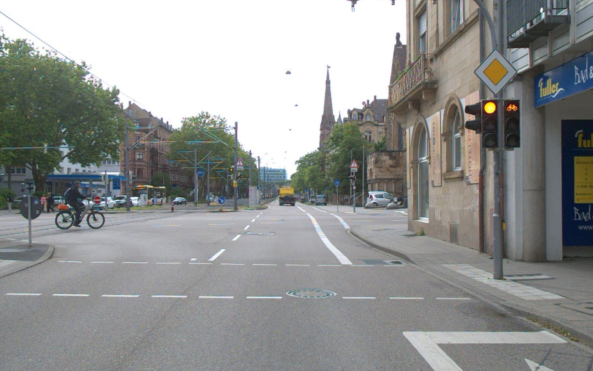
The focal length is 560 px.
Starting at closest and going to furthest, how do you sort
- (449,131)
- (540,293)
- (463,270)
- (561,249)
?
(540,293)
(463,270)
(561,249)
(449,131)

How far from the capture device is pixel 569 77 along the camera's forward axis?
35.2 feet

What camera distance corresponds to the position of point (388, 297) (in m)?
8.22

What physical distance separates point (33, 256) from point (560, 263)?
444 inches

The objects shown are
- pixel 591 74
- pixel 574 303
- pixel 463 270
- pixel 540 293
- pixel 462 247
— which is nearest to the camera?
pixel 574 303

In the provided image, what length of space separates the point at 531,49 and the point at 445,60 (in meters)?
5.40

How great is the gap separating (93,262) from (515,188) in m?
9.35

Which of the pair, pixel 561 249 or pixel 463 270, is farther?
pixel 561 249

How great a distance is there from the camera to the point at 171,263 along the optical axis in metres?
12.0

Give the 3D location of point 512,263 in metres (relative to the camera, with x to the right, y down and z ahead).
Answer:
(4.61, 1.58, 11.95)

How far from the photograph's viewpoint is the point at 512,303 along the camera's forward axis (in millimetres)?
7655

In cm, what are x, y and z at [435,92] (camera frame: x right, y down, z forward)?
(445, -284, 1791)

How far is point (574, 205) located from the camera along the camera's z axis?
12359 mm

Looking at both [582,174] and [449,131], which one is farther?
[449,131]

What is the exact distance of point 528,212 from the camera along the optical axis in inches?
480

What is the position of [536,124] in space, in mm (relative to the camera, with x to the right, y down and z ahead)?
(5214, -1270, 12155)

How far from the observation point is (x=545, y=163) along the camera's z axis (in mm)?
12136

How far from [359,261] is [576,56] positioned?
6038mm

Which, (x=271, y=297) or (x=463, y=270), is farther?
(x=463, y=270)

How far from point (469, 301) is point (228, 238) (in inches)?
487

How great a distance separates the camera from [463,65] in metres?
15.2

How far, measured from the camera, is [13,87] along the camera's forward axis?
65.6 metres

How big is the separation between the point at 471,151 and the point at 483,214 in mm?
1813
